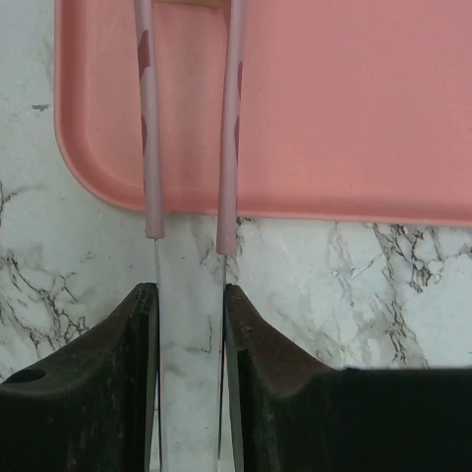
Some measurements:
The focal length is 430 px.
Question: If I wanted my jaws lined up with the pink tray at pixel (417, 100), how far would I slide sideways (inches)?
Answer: From here, 3.8 inches to the right.

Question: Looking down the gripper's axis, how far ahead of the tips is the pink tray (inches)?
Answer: Around 3.2 inches forward.

